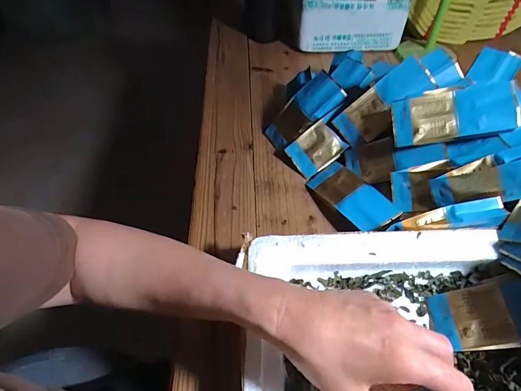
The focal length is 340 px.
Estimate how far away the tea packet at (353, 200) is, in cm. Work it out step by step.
Edge pixels: (320, 171), (386, 224)
Physical size: about 11.0 cm
Apparent size = sqrt((386 - 320)^2 + (224 - 171)^2) = 85 px
Distance = focal length * physical size / apparent size = 340 * 11.0 / 85 = 44.0 cm
